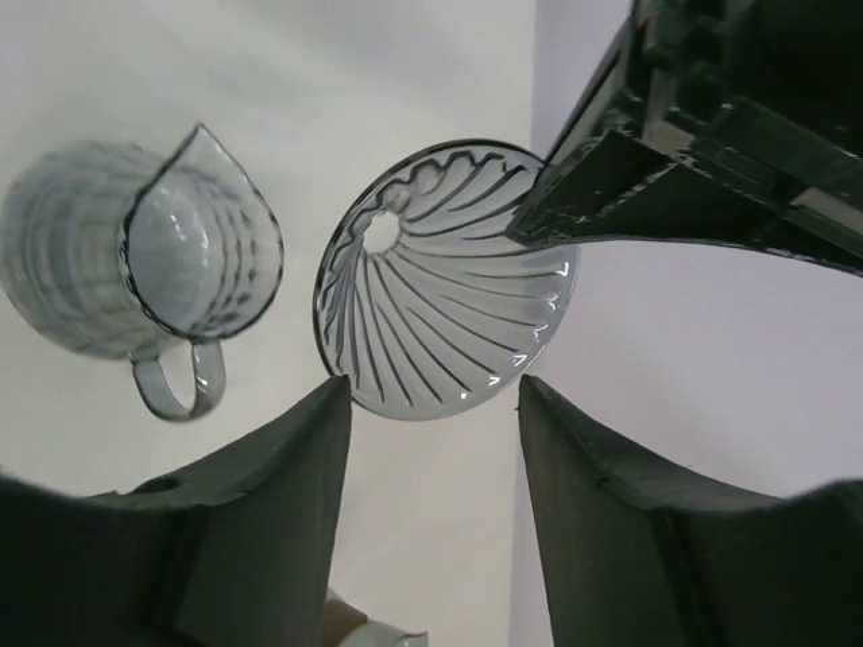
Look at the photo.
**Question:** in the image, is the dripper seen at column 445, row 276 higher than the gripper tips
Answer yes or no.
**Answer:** Yes

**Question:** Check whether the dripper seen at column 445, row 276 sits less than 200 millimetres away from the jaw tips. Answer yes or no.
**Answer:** Yes

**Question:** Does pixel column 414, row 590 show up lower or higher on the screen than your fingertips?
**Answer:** Lower

